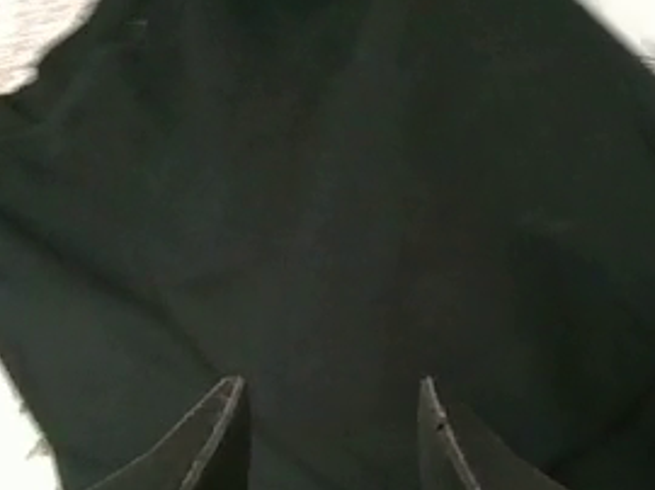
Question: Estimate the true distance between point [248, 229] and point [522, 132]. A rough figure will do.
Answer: 9 cm

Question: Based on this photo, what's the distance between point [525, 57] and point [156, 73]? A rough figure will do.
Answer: 14 cm

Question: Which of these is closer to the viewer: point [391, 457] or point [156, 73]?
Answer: point [391, 457]

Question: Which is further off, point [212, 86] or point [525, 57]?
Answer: point [212, 86]

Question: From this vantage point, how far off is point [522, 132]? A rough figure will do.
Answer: 21 cm

